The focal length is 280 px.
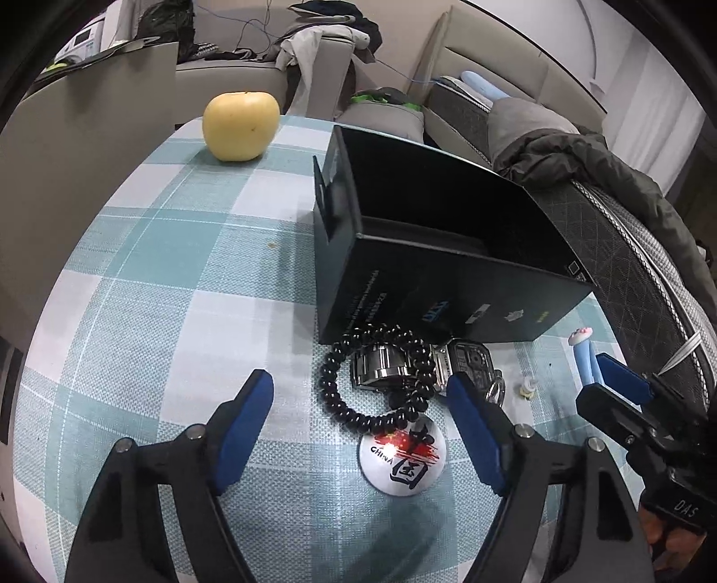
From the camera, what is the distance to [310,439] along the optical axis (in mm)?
111

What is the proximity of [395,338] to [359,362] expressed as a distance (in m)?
0.022

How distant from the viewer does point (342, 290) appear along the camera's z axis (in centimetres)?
10.6

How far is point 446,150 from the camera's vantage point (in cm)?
113.5

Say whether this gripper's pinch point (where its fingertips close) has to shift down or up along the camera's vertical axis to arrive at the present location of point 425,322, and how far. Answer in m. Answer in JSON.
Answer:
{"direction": "up", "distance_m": 0.027}

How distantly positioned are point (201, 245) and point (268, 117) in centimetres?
13.5

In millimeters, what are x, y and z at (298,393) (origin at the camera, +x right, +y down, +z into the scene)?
(-28, 41, 123)

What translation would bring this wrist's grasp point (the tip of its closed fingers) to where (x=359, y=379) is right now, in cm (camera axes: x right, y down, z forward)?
(0.1, 0.0, -0.2)

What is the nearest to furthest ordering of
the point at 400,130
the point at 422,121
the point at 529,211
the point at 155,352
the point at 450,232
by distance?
the point at 155,352, the point at 529,211, the point at 450,232, the point at 400,130, the point at 422,121

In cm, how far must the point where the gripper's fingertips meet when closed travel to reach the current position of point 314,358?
2.4

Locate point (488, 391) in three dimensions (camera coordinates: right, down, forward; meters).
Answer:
(0.069, 0.045, 0.131)

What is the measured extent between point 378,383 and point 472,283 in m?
0.063

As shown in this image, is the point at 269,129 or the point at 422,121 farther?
the point at 422,121

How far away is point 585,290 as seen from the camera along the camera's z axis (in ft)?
0.450

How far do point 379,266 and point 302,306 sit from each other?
0.224 feet

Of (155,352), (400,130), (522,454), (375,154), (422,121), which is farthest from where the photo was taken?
(422,121)

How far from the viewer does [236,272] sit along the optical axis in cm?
15.2

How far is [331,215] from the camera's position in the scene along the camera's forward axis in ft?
0.419

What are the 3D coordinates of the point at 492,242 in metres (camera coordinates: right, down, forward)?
(0.128, -0.061, 0.236)

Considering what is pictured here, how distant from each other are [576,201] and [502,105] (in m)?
0.487

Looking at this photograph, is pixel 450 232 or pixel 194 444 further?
pixel 450 232

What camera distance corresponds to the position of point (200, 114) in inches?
35.21

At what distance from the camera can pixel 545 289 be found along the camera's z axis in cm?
12.8

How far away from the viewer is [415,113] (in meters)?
1.233

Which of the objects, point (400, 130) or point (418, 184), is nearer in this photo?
point (418, 184)

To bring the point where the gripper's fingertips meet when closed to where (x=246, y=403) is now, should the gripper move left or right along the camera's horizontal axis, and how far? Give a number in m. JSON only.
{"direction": "left", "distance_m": 0.039}

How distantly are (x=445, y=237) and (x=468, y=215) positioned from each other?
30 mm
